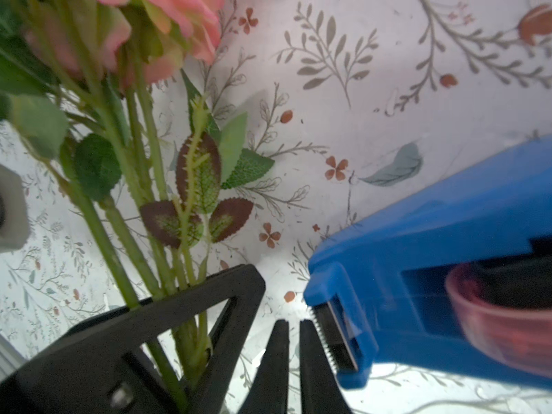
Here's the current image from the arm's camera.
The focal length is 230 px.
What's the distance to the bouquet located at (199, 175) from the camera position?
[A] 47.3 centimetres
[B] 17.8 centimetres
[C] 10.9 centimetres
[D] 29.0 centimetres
[C]
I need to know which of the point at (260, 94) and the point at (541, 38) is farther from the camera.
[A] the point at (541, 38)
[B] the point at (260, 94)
[B]
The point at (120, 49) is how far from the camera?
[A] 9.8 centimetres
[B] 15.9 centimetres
[A]
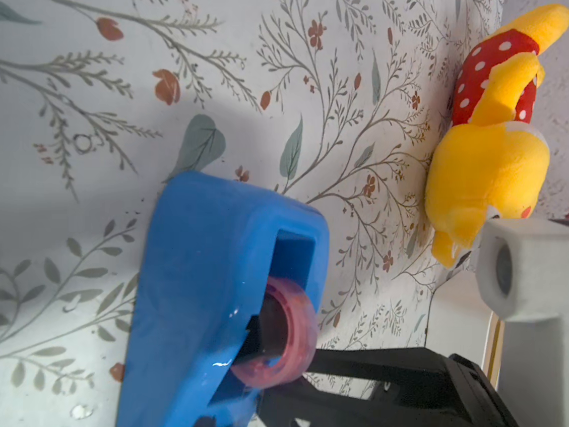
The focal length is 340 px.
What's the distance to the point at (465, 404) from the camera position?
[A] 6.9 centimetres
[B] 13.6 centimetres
[B]
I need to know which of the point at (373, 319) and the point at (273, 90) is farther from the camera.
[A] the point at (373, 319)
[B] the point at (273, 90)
[A]
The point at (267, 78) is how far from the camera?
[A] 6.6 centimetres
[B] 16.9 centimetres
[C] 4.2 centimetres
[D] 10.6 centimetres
[B]
